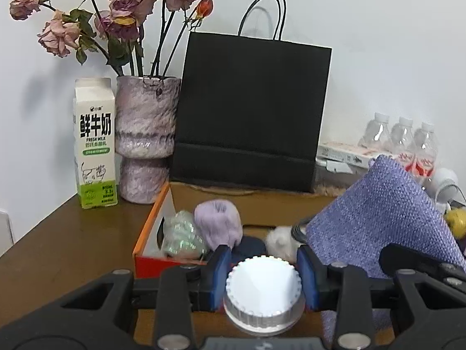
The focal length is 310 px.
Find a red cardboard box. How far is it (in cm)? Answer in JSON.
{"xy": [151, 227], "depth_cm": 35.2}
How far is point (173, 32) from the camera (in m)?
0.575
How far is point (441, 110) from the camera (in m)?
0.644
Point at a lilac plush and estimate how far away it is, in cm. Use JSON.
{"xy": [219, 223], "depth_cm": 36.7}
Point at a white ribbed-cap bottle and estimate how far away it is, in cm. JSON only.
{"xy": [264, 293], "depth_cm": 11.8}
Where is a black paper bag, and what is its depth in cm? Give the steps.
Pixel: (249, 116)
Edges: (178, 103), (320, 124)
Apparent span = sqrt((320 - 178)^2 + (124 - 103)^2) = 144 px
Actual span: about 25.2 cm
Distance = focal length * actual span / apparent span = 310 * 25.2 / 144 = 54.2 cm
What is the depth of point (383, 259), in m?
0.168
